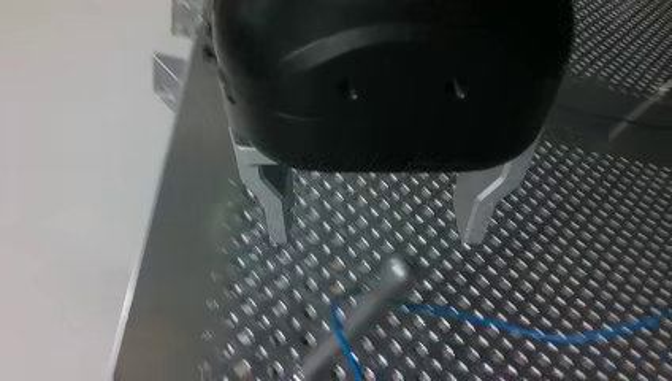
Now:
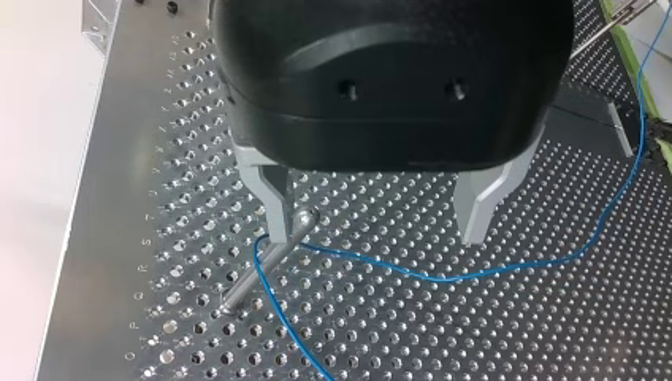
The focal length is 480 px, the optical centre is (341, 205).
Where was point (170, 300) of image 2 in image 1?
[238, 371]
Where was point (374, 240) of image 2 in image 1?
[471, 294]
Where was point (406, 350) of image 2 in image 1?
out of view
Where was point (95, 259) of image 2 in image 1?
[158, 325]
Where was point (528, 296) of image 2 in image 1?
[670, 357]
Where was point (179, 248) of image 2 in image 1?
[249, 310]
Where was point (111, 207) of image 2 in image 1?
[177, 266]
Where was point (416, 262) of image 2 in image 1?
[524, 320]
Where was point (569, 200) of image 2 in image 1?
out of view
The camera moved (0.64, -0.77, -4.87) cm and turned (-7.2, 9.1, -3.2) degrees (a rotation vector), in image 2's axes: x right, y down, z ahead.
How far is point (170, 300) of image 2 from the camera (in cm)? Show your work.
Match in image 1: (238, 371)
Lens distortion: small
Corrected for the turn = (238, 371) rotated by (7.2, -9.1, 3.2) degrees = (152, 304)
Disparity in x = 152 - 170 = -18 px
Pixels from centre = 152 - 341 = -189 px
Depth = (focal length * move right - pixels from centre * move ahead) / disparity = (480 * 0.64 - (-189) * (-4.87)) / (-18) = (307.2 - 920.43) / (-18) = -613.23 / (-18) = 34.1 cm
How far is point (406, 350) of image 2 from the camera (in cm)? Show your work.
Match in image 1: out of view, so can't triangulate
Estimated depth ~ 40.9 cm
